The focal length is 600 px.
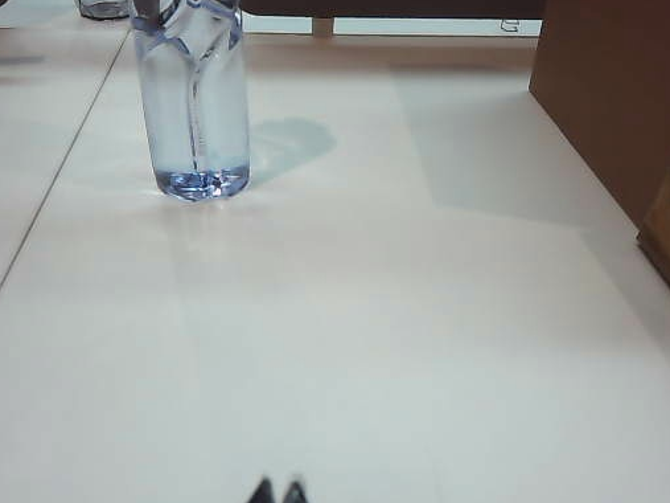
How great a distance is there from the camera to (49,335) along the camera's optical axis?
285 millimetres

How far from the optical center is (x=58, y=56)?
1.877ft

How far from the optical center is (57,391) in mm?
259

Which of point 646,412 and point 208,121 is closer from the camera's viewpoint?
point 646,412

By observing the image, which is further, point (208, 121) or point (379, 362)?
point (208, 121)

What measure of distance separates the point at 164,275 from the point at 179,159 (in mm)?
84

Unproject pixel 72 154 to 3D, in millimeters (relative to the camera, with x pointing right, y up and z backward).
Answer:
(-185, 68, -426)

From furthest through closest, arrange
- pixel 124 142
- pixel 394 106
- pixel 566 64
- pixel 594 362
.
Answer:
pixel 394 106, pixel 566 64, pixel 124 142, pixel 594 362

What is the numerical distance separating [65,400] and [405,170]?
0.879ft

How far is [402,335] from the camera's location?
11.61 inches

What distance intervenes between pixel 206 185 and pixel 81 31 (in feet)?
1.169

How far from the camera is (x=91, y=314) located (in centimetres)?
29.8

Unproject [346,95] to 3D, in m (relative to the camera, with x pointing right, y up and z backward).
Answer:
(0.010, 0.137, -0.531)

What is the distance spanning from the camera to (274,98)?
51.9cm

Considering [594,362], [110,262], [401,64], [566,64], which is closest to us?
[594,362]

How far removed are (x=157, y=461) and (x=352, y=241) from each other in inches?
6.72

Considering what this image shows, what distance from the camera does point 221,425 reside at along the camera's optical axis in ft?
0.815

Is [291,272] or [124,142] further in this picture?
[124,142]

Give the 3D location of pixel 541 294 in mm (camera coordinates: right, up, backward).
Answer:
(112, -23, -325)

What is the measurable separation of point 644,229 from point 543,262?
6.5cm

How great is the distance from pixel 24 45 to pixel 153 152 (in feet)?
1.044

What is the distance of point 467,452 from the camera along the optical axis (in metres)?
0.243

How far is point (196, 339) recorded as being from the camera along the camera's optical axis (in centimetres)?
28.7
